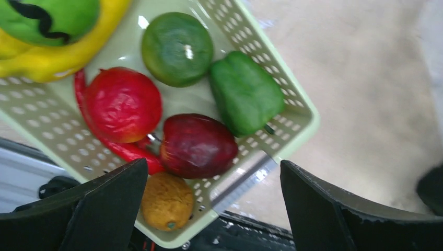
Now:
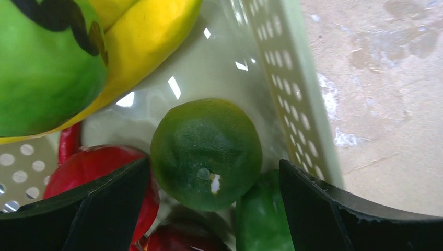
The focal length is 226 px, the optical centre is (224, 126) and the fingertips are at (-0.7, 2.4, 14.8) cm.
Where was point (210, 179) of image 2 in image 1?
[184, 50]
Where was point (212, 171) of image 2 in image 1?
[183, 43]
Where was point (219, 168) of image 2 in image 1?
[187, 40]
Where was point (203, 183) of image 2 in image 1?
[181, 54]
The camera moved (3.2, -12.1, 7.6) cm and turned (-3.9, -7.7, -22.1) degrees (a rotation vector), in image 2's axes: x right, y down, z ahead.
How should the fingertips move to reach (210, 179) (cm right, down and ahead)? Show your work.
Match in image 1: (184, 50)
Lens distortion: small
Without the rotation = (184, 50) rotated by (3.9, 7.7, 22.1) degrees = (248, 29)
Parallax in y = 29 - 179 = -150 px
Pixels from centre = 29 - 126 = -97 px
Depth = (focal length · move down - pixels from centre · move ahead) / parallax = (226 · (-12.1) - (-97) · 7.6) / (-150) = (-2734.6 - (-737.2)) / (-150) = -1997.4 / (-150) = 13.3 cm
Right of the camera = (x - centre x) · depth / focal length = (210 - 224) · 13.3 / 226 = -0.8 cm
Down from the camera = (y - centre y) · depth / focal length = (179 - 126) · 13.3 / 226 = 3.1 cm
Offset = (right, down, depth) - fingertips = (-0.8, 3.1, 13.3) - (-0.7, 2.4, 14.8) = (-0.1, 0.7, -1.5) cm
Would the fingertips close on that exact spot? yes
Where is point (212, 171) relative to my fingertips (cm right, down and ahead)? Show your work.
Match in image 1: (183, 43)
Lens distortion: small
Without the rotation = (183, 43) rotated by (3.9, 7.7, 22.1) degrees = (250, 22)
Parallax in y = 22 - 171 = -149 px
Pixels from centre = 22 - 126 = -104 px
Depth = (focal length · move down - pixels from centre · move ahead) / parallax = (226 · (-12.1) - (-104) · 7.6) / (-149) = (-2734.6 - (-790.4)) / (-149) = -1944.2 / (-149) = 13.0 cm
Right of the camera = (x - centre x) · depth / focal length = (212 - 224) · 13.0 / 226 = -0.7 cm
Down from the camera = (y - centre y) · depth / focal length = (171 - 126) · 13.0 / 226 = 2.6 cm
Offset = (right, down, depth) - fingertips = (-0.7, 2.6, 13.0) - (-0.7, 2.4, 14.8) = (0.0, 0.2, -1.8) cm
Would the fingertips close on that exact spot? maybe
